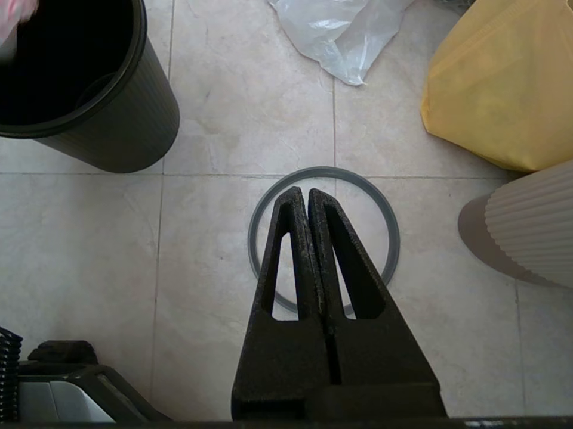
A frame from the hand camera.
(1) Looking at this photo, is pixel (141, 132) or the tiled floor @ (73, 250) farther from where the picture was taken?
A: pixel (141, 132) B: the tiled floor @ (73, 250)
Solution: B
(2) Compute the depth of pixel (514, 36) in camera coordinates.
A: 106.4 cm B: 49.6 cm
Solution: B
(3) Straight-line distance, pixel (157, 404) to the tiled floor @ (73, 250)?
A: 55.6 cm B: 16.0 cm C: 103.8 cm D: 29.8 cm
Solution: D
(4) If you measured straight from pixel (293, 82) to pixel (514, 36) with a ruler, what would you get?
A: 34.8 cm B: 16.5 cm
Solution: A
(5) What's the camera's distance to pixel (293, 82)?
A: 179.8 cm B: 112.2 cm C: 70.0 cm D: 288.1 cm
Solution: C
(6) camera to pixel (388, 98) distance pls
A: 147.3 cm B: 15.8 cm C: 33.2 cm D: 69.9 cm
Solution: D
